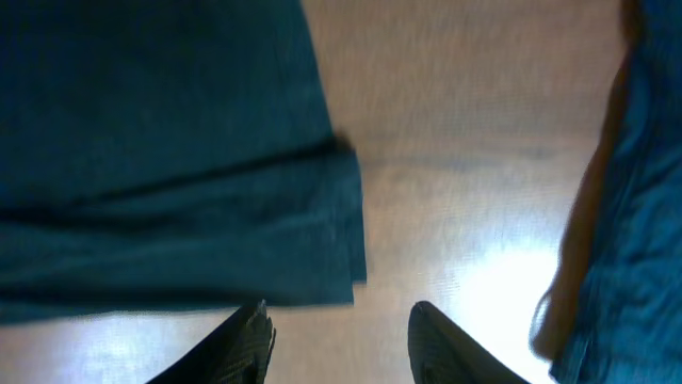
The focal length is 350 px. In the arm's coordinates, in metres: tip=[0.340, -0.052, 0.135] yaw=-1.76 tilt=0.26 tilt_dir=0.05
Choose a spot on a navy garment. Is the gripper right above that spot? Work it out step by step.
Navy garment: at (181, 193)
Where the gripper would land: (352, 205)
Gap right in the picture ≈ -0.120 m
Gap up in the picture ≈ 0.005 m
Picture right, in the arm's axes = (cos(yaw), sin(yaw)) = (cos(-1.76), sin(-1.76)) = (-0.188, -0.982)
Picture up, in the arm's axes = (-sin(yaw), cos(yaw)) = (0.982, -0.188)
Move = gap right × picture right + gap up × picture up = -0.120 × (-0.188, -0.982) + 0.005 × (0.982, -0.188) = (0.027, 0.117) m
Goal = tip + move = (0.340, -0.052) + (0.027, 0.117) = (0.367, 0.065) m
Length of the move = √(0.027² + 0.117²) = 0.120 m
Lined up (within 0.02 m)? 0.120 ≥ 0.02, so no
